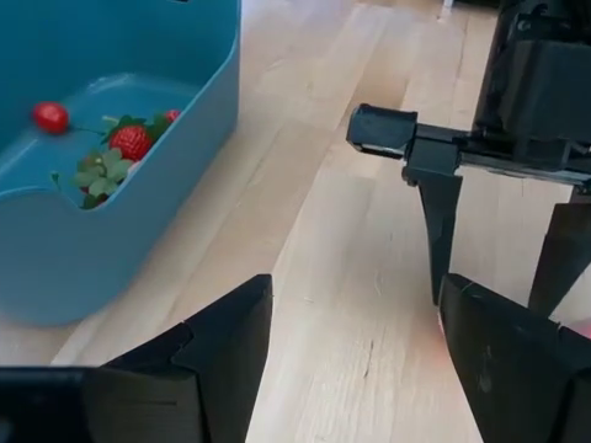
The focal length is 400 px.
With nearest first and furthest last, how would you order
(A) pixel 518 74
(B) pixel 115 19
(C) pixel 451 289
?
(C) pixel 451 289
(A) pixel 518 74
(B) pixel 115 19

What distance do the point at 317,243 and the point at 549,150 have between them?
0.488 ft

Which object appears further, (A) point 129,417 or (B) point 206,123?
(B) point 206,123

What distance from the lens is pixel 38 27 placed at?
1.092 feet

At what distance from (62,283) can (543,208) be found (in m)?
0.321

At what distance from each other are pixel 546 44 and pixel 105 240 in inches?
8.41

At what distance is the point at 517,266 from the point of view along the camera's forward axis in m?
0.260

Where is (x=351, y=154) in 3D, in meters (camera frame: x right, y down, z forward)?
(0.047, -0.056, 0.331)

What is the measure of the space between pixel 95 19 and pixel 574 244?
1.315 ft

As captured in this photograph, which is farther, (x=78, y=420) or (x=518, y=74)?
(x=518, y=74)

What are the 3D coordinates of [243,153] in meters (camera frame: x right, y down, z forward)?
(-0.043, -0.057, 0.334)

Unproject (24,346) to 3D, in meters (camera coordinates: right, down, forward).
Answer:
(-0.154, 0.071, 0.233)

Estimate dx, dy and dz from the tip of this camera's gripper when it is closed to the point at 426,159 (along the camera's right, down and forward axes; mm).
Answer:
(51, -52, 91)

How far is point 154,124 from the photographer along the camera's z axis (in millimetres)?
307

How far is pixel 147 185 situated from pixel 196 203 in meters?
0.071

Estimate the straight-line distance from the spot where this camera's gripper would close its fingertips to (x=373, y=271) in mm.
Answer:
157

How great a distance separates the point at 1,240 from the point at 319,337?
0.525ft

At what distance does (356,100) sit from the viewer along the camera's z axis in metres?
0.379

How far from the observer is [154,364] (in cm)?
6.2

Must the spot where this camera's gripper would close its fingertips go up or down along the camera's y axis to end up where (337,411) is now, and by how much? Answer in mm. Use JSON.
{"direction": "down", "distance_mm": 80}

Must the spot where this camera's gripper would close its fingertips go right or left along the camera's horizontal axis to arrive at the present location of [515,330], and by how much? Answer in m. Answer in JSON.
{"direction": "right", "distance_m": 0.023}

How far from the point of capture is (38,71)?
340 millimetres

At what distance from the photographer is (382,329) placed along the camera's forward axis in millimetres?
235

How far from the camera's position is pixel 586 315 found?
23.7cm

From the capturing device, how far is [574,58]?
0.422ft

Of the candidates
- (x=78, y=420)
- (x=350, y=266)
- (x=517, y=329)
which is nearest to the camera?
(x=78, y=420)
